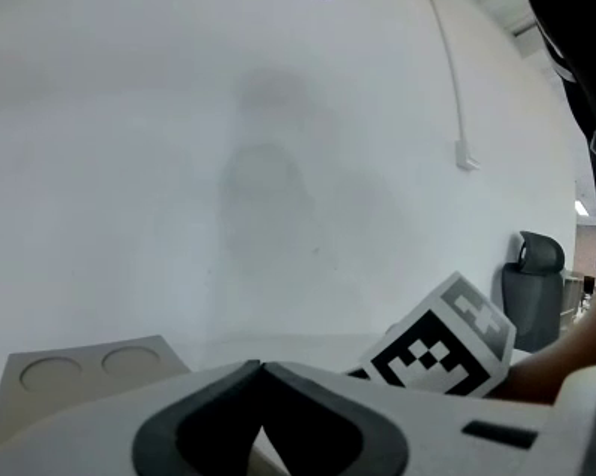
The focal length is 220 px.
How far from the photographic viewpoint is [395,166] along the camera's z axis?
1.933 ft

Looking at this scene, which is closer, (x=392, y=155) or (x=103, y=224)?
(x=103, y=224)

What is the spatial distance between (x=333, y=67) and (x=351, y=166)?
0.272 metres

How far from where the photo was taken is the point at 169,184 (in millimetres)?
420

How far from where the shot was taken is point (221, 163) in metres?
0.453

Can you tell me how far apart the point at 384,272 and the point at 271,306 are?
1.032 ft

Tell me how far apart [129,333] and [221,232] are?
12.83 inches

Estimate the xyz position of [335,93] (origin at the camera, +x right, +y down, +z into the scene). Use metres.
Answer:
(0.104, -0.366, 0.528)

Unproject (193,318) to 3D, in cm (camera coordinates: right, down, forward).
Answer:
(-22.9, 18.0, 44.5)

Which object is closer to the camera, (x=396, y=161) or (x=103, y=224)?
(x=103, y=224)

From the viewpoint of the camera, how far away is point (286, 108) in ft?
1.610

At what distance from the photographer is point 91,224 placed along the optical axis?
365mm

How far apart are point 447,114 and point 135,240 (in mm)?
979

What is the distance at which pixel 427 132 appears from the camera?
628 millimetres

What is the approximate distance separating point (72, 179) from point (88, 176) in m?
0.045

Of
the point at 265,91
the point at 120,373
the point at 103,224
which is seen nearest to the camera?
the point at 120,373

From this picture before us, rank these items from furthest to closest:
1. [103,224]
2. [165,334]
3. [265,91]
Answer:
[265,91] > [165,334] > [103,224]

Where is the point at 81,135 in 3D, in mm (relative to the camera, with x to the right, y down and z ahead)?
(-473, -249, 344)

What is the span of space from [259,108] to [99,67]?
417 millimetres

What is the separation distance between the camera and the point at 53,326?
12.89 inches

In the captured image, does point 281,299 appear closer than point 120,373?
No

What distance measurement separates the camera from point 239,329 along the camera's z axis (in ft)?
1.568

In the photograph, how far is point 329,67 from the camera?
521mm
